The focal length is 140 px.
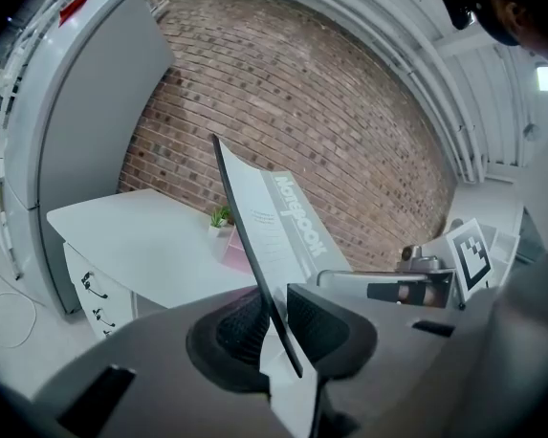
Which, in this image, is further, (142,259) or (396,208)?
(396,208)

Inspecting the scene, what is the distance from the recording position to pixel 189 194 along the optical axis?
0.727 metres

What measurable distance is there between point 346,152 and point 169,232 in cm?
103.9

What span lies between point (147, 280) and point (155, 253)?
3.99 inches

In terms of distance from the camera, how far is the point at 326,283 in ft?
0.427

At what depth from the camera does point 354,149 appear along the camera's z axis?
32.43 inches

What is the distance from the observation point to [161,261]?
33.4cm

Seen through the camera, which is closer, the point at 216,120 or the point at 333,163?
the point at 216,120

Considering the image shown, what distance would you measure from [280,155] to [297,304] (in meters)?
0.787

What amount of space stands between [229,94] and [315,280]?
0.918m

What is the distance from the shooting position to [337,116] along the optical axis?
74.1cm

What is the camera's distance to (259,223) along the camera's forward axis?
0.129m

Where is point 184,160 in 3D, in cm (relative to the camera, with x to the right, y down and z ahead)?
(-48.5, -31.4, 66.9)

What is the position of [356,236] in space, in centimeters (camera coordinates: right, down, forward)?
(63.4, 14.0, 102.4)

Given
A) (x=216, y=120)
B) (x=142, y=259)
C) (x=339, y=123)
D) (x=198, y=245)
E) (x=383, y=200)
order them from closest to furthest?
(x=142, y=259)
(x=198, y=245)
(x=216, y=120)
(x=339, y=123)
(x=383, y=200)

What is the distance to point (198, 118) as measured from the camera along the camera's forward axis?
617mm

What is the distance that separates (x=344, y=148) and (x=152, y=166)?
115.8cm

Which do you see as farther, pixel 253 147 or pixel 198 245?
pixel 253 147

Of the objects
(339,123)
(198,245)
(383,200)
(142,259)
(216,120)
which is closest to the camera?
(142,259)

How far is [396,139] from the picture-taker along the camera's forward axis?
0.857 m

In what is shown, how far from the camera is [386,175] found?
928mm

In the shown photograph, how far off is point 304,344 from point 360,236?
1155 millimetres

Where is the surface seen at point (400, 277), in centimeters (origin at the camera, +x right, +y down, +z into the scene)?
(10.7, 5.1, 9.5)
